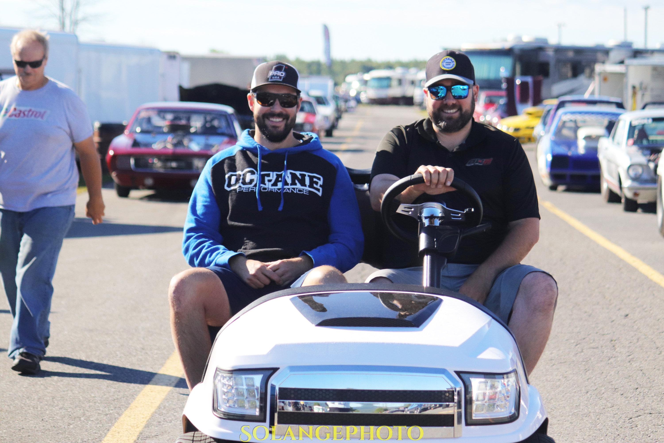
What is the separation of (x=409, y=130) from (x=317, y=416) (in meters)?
2.04

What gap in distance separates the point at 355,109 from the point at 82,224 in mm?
57349

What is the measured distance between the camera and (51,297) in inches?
199

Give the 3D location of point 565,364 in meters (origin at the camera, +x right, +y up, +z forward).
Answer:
(1.44, -0.88, 5.02)

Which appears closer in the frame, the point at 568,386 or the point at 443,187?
the point at 443,187

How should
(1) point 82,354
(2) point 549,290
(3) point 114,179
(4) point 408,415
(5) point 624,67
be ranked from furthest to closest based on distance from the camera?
(5) point 624,67 > (3) point 114,179 > (1) point 82,354 > (2) point 549,290 > (4) point 408,415

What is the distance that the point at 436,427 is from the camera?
2373mm

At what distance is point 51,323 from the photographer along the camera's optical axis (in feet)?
19.7

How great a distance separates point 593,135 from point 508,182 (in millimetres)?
12161

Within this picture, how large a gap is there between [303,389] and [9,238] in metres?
3.26

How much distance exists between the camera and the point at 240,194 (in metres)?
3.96

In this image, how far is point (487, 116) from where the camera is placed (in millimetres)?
33844

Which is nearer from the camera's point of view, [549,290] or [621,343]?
[549,290]

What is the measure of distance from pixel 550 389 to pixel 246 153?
2.15 metres

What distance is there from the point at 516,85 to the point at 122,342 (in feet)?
90.7

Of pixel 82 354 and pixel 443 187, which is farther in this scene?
pixel 82 354

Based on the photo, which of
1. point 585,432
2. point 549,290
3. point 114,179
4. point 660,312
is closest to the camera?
point 549,290

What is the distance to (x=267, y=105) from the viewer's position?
4.01 meters

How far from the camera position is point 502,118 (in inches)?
1244

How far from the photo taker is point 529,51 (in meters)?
32.8

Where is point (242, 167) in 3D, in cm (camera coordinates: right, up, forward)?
(-44, 27, 404)

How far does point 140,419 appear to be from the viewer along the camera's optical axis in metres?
4.11

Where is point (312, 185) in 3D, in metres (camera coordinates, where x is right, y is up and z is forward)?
(-0.09, 0.18, 3.99)
